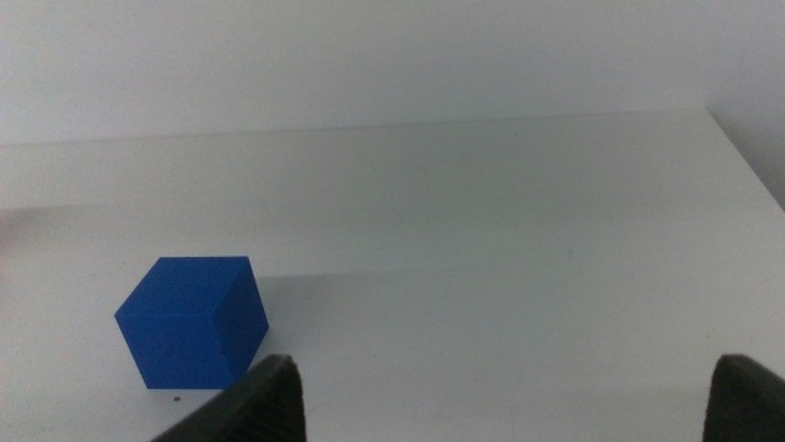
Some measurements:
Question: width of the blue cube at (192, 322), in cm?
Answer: My estimate is 7.6 cm.

